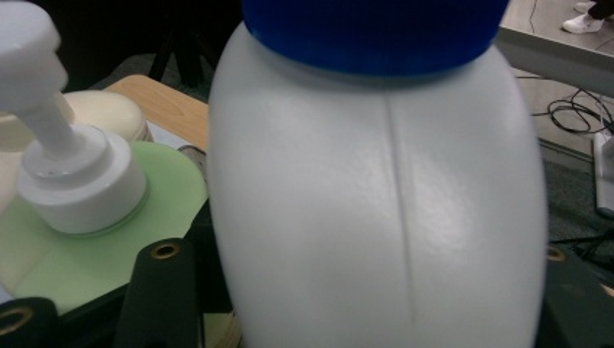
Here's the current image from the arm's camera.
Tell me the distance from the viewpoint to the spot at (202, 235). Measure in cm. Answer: 8.3 cm
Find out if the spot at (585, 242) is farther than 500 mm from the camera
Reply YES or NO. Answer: YES
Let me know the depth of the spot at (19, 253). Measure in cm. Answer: 11.1 cm
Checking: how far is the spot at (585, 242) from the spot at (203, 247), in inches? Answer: 55.8 in
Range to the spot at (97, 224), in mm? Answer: 110 mm
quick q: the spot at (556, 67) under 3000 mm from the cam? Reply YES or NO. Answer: YES
